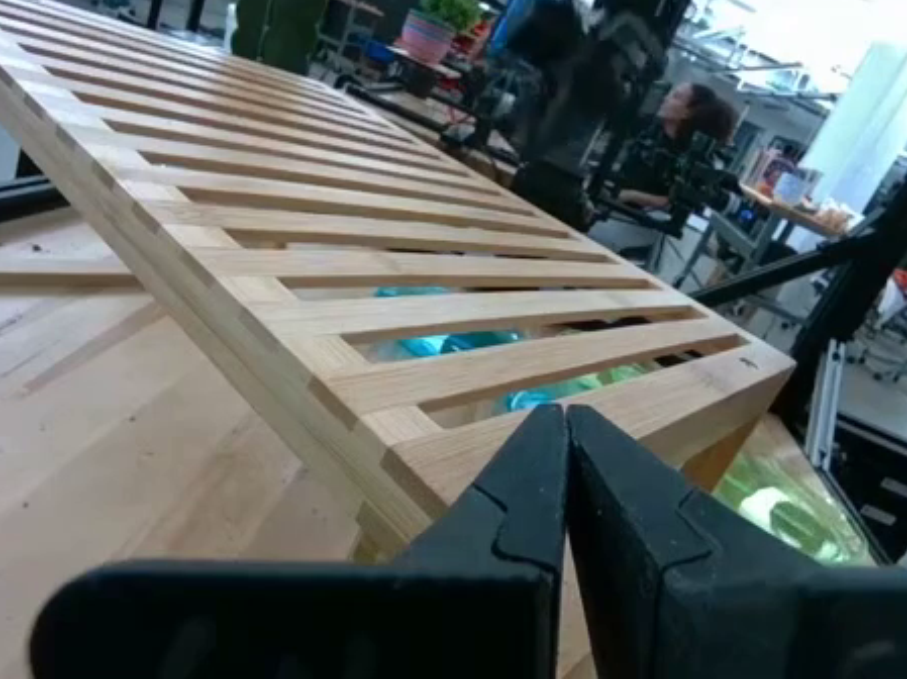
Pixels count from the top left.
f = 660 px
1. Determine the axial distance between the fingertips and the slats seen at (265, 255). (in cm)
6.8
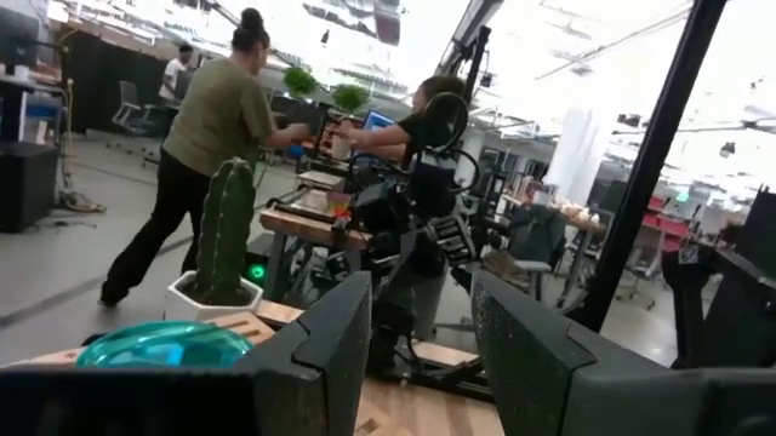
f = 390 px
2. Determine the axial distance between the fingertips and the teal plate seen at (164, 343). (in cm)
24.1
